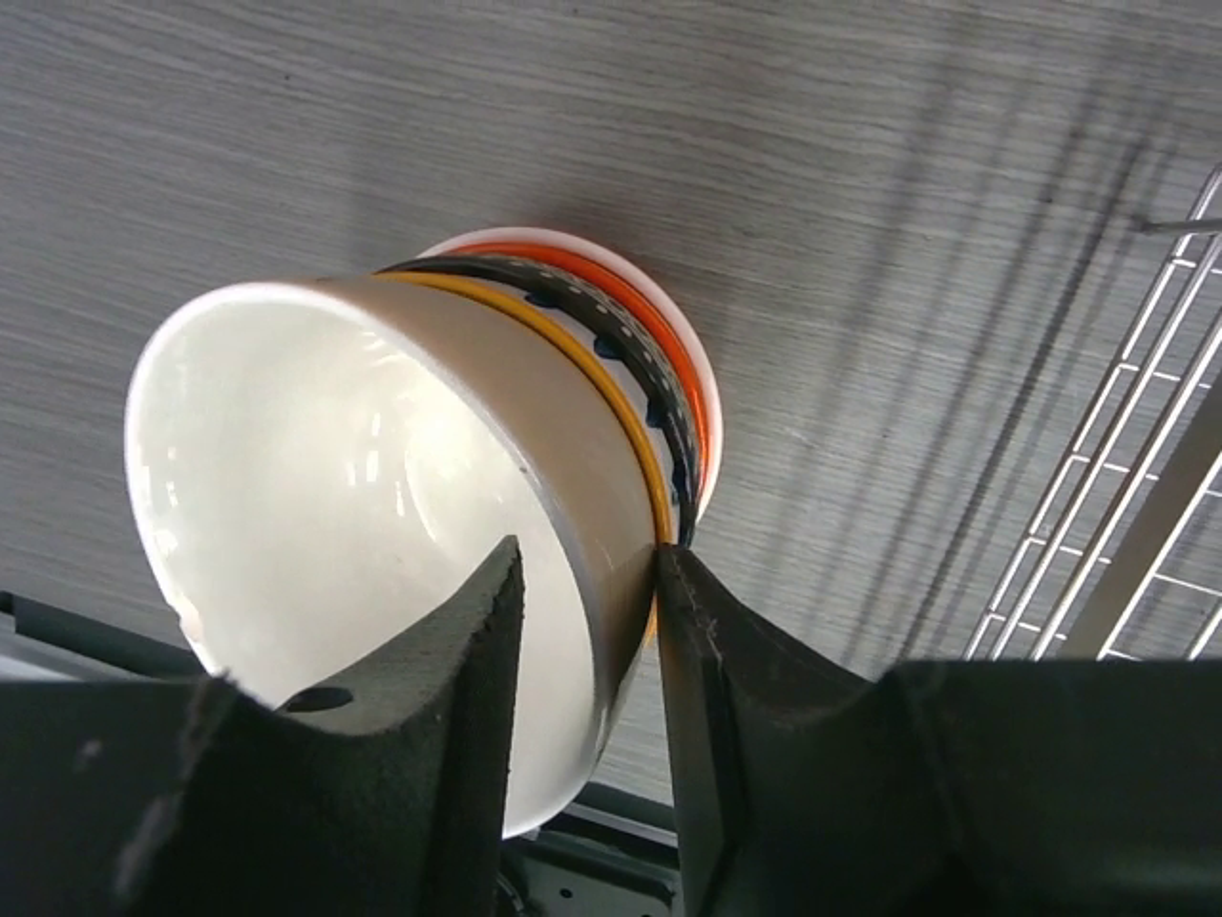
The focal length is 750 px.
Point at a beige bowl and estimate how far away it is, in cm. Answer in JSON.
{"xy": [337, 440], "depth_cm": 18.5}
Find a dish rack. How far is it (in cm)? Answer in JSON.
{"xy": [1114, 572], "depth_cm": 15.7}
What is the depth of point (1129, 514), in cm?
25.2
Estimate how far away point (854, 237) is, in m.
0.24
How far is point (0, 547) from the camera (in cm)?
35.9
